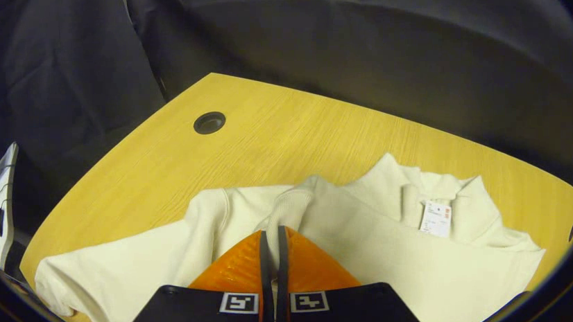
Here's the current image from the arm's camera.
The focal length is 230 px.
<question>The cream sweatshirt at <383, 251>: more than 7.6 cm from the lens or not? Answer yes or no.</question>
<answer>Yes</answer>
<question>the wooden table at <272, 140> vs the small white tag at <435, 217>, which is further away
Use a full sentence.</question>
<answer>Of the pair the wooden table at <272, 140> and the small white tag at <435, 217>, the one farther out is the wooden table.</answer>
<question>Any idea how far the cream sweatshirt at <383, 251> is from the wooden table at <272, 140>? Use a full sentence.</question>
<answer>Measured in 3D, the distance from the cream sweatshirt at <383, 251> to the wooden table at <272, 140> is 21.9 cm.</answer>
